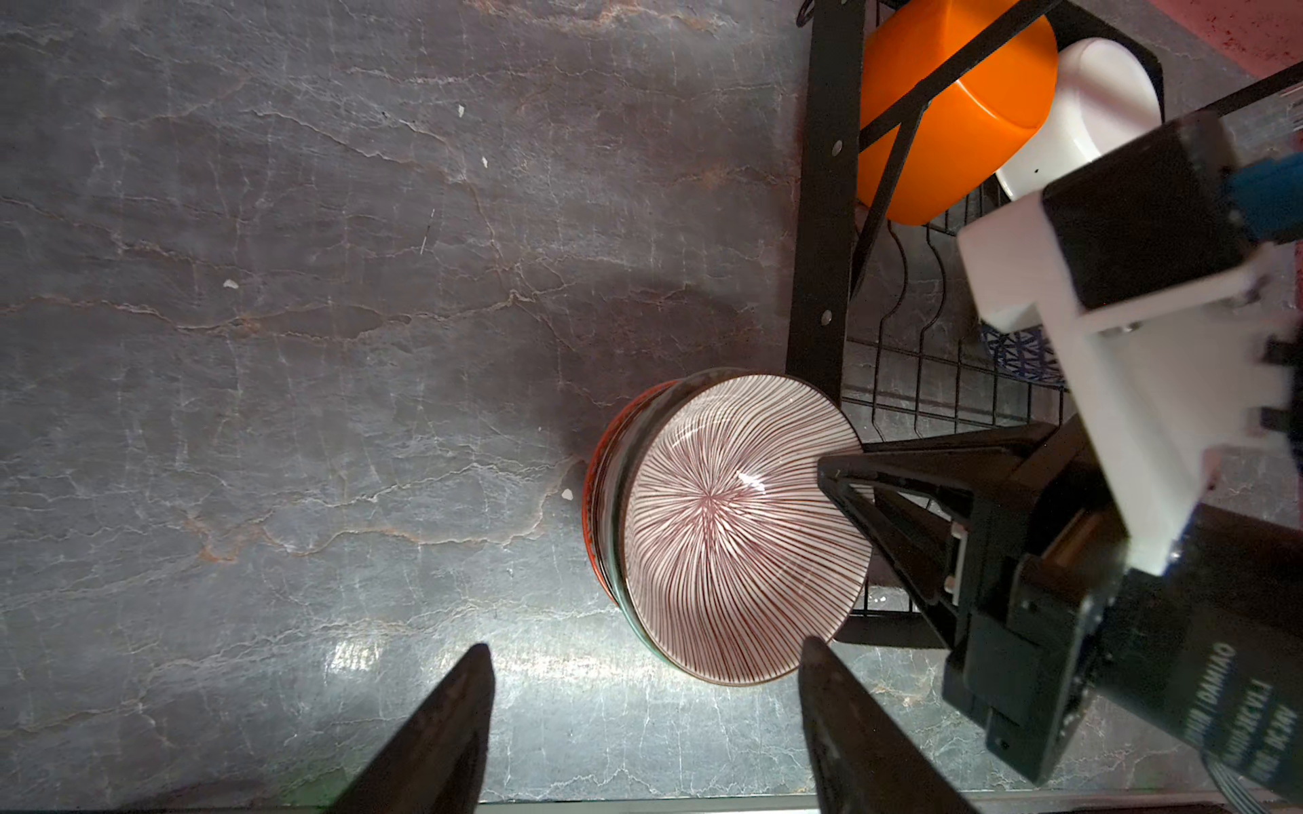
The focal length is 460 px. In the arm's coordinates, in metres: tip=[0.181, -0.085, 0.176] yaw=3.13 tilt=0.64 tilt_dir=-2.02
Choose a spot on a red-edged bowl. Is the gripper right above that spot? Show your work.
Red-edged bowl: pixel (590, 492)
Going straight down, the gripper lands at: (553, 533)
Gap right in the picture: about 0.008 m
Gap up in the picture: about 0.024 m
Picture right, in the arm's axes = (cos(yaw), sin(yaw)) = (cos(3.13), sin(3.13)) = (-1.000, 0.012)
Picture up, in the arm's axes = (-sin(yaw), cos(yaw)) = (-0.012, -1.000)
Move = gap right * picture right + gap up * picture up = 0.008 * (-1.000, 0.012) + 0.024 * (-0.012, -1.000) = (-0.008, -0.024) m
Goal = tip + move = (0.181, -0.085) + (-0.008, -0.024) = (0.173, -0.109) m
Length of the move = sqrt((-0.008)^2 + (-0.024)^2) = 0.025 m
Lined up (within 0.02 m)? 0.025 >= 0.02, so no
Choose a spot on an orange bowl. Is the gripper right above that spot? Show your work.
Orange bowl: pixel (953, 121)
Going straight down, the gripper lands at: (553, 533)
Gap right in the picture: about 0.189 m
Gap up in the picture: about 0.202 m
Picture right, in the arm's axes = (cos(yaw), sin(yaw)) = (cos(3.13), sin(3.13)) = (-1.000, 0.012)
Picture up, in the arm's axes = (-sin(yaw), cos(yaw)) = (-0.012, -1.000)
Move = gap right * picture right + gap up * picture up = 0.189 * (-1.000, 0.012) + 0.202 * (-0.012, -1.000) = (-0.191, -0.200) m
Goal = tip + move = (0.181, -0.085) + (-0.191, -0.200) = (-0.010, -0.285) m
Length of the move = sqrt((-0.191)^2 + (-0.200)^2) = 0.277 m
Lined up (within 0.02 m)? 0.277 >= 0.02, so no
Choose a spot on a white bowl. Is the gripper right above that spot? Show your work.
White bowl: pixel (1101, 106)
Going straight down, the gripper lands at: (553, 533)
Gap right in the picture: about 0.349 m
Gap up in the picture: about 0.259 m
Picture right, in the arm's axes = (cos(yaw), sin(yaw)) = (cos(3.13), sin(3.13)) = (-1.000, 0.012)
Picture up, in the arm's axes = (-sin(yaw), cos(yaw)) = (-0.012, -1.000)
Move = gap right * picture right + gap up * picture up = 0.349 * (-1.000, 0.012) + 0.259 * (-0.012, -1.000) = (-0.352, -0.255) m
Goal = tip + move = (0.181, -0.085) + (-0.352, -0.255) = (-0.171, -0.340) m
Length of the move = sqrt((-0.352)^2 + (-0.255)^2) = 0.435 m
Lined up (within 0.02 m)? 0.435 >= 0.02, so no
